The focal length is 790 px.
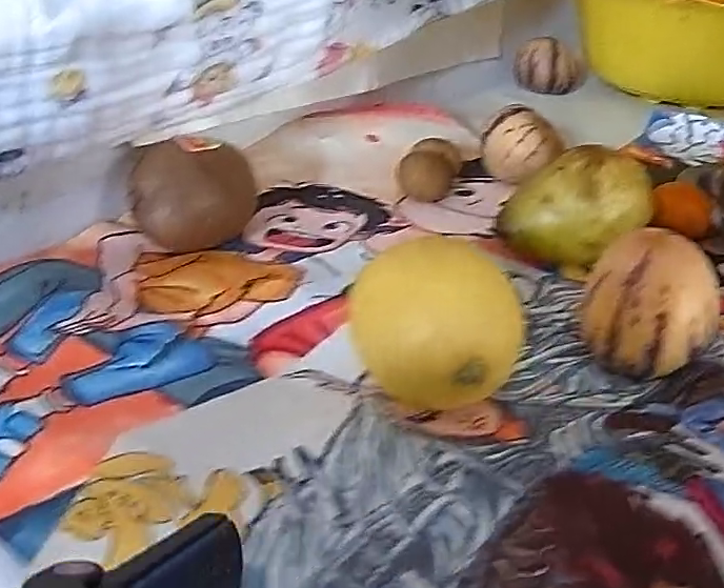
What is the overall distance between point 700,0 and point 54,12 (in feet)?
1.426

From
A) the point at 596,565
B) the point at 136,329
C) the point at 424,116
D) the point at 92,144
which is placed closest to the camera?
the point at 596,565

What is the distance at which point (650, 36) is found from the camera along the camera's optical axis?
54.2 centimetres

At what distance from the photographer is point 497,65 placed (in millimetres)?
619

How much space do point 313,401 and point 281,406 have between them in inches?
0.43

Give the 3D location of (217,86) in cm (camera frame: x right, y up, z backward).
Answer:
(-7.1, 9.8, -36.0)

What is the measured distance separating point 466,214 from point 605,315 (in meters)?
0.153

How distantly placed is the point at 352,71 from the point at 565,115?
18.9 centimetres

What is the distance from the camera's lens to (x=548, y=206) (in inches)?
12.73

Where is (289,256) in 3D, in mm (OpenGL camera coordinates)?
(-34, 18, -362)

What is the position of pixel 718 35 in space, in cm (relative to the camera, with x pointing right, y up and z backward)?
(25.9, 19.8, -51.6)

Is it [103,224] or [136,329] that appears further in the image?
[103,224]

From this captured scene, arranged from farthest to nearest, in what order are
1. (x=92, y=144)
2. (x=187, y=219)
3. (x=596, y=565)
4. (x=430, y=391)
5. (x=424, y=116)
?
1. (x=424, y=116)
2. (x=187, y=219)
3. (x=92, y=144)
4. (x=430, y=391)
5. (x=596, y=565)

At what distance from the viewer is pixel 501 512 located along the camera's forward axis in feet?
0.666

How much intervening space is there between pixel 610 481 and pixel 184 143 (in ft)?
0.799

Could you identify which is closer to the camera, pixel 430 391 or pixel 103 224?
pixel 430 391

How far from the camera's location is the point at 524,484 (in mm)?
214

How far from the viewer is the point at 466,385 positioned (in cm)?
23.6

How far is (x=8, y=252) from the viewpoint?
0.338 metres

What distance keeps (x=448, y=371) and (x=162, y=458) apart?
3.50 inches

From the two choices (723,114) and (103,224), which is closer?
(103,224)

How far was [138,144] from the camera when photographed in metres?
0.374

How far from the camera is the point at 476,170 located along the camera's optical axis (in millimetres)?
457
